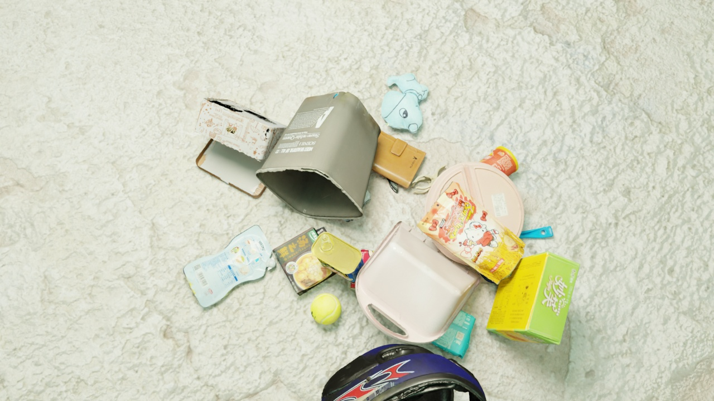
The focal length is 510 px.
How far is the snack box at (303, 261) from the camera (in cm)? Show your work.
Opposite edges: (276, 259), (326, 230)
Real size ~ 12.6 cm
Size in the image = sqrt((326 - 276)**2 + (259 - 230)**2) = 58 px
Depth = focal length * real size / size in the image = 510 * 12.6 / 58 = 110.8 cm
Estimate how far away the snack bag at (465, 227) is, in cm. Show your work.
Opposite edges: (433, 203), (513, 271)
Real size ~ 21.8 cm
Size in the image = sqrt((513 - 433)**2 + (271 - 203)**2) = 105 px
Depth = focal length * real size / size in the image = 510 * 21.8 / 105 = 105.9 cm
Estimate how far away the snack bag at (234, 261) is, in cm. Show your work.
Opposite edges: (191, 290), (270, 244)
Real size ~ 19.9 cm
Size in the image = sqrt((270 - 191)**2 + (290 - 244)**2) = 91 px
Depth = focal length * real size / size in the image = 510 * 19.9 / 91 = 111.5 cm
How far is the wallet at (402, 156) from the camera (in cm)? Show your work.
Opposite edges: (378, 138), (423, 161)
Real size ~ 11.9 cm
Size in the image = sqrt((423 - 378)**2 + (161 - 138)**2) = 51 px
Depth = focal length * real size / size in the image = 510 * 11.9 / 51 = 119.0 cm
